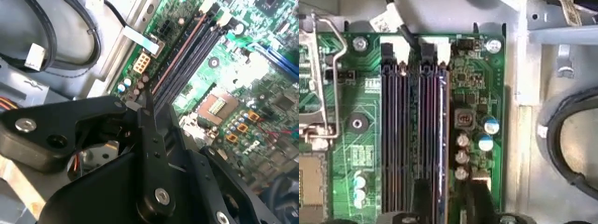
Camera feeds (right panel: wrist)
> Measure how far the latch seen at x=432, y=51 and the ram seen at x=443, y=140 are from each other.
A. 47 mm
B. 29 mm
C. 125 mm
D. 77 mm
A
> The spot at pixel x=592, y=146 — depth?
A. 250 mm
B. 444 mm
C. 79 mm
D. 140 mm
A
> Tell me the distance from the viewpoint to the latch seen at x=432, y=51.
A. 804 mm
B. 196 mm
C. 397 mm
B
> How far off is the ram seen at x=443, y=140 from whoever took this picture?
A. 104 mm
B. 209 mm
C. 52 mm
B
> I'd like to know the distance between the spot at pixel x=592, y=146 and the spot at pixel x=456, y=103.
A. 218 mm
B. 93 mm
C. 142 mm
B
